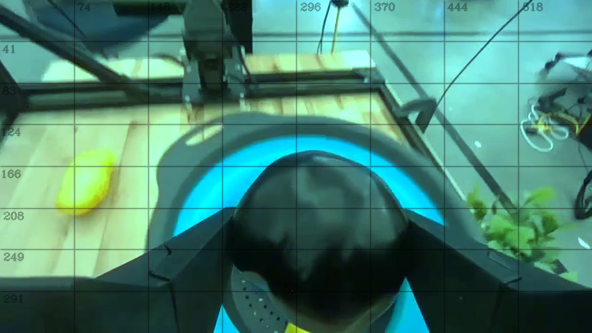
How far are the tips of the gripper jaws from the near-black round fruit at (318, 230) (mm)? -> Approx. 29 millimeters.
